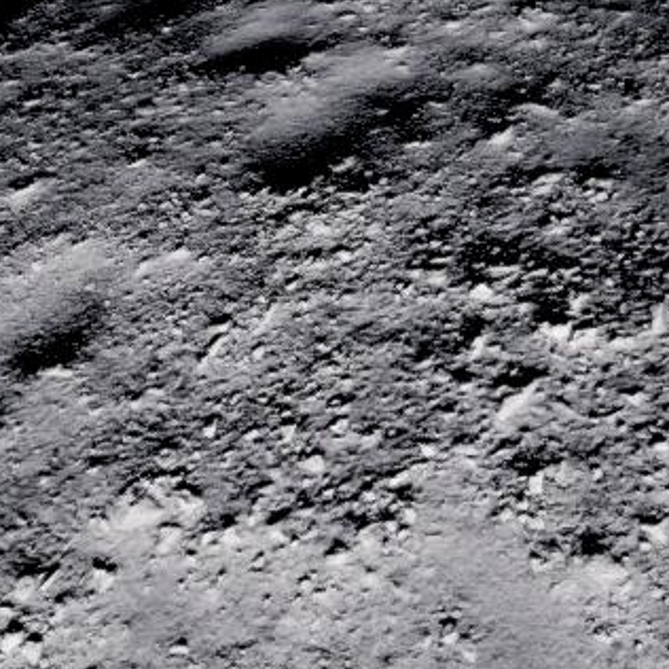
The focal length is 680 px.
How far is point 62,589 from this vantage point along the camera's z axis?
2229 millimetres

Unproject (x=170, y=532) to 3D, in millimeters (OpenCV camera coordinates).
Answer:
(-518, 599, 2263)

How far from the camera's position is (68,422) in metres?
2.54

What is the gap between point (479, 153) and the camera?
2932mm

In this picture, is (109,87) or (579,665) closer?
(579,665)

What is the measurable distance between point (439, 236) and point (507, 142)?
0.62 m

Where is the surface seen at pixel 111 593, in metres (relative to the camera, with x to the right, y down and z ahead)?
(-0.67, 0.76, 2.20)

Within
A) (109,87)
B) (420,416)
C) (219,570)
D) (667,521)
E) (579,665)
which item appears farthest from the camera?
(109,87)

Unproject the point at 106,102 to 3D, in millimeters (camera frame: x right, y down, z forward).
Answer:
(-1308, -1335, 3697)

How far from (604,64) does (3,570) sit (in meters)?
3.25

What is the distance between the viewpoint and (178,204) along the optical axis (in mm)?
3069

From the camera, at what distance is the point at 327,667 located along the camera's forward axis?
199cm

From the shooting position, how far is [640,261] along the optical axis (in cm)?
248

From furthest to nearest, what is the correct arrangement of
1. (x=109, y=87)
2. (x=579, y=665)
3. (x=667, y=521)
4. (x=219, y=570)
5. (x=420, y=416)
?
(x=109, y=87), (x=420, y=416), (x=219, y=570), (x=667, y=521), (x=579, y=665)

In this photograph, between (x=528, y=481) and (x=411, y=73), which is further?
(x=411, y=73)

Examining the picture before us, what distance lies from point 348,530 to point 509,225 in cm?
131

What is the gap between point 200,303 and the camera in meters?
2.73

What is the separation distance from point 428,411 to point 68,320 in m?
1.52

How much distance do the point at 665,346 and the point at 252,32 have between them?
2.94 meters

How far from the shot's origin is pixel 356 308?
2.59 metres

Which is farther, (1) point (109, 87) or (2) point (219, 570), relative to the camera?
(1) point (109, 87)

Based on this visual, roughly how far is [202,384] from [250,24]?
255cm

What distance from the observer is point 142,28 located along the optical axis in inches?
164
